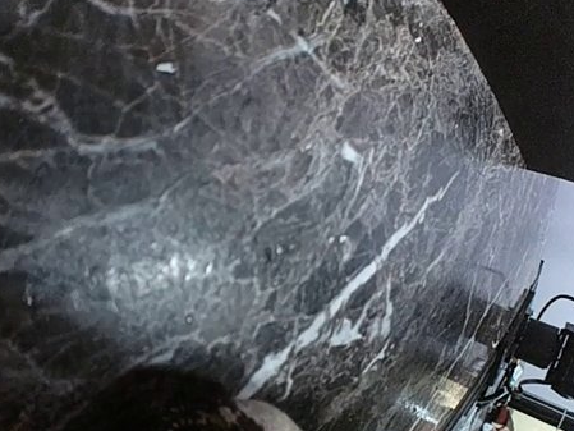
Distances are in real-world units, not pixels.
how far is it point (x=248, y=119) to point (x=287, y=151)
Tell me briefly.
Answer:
Straight-line distance, point (x=248, y=119) to point (x=287, y=151): 13 mm.
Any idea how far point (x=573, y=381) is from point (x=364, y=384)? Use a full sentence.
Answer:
The estimated distance from point (x=364, y=384) to point (x=573, y=381) is 499 mm.
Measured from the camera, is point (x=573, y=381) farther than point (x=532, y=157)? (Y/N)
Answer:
Y
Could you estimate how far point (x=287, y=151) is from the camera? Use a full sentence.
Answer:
Relative to the camera, point (x=287, y=151) sits at a depth of 86 mm.
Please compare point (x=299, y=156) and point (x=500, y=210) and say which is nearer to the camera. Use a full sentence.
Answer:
The nearer to the camera, of point (x=299, y=156) and point (x=500, y=210), is point (x=299, y=156).
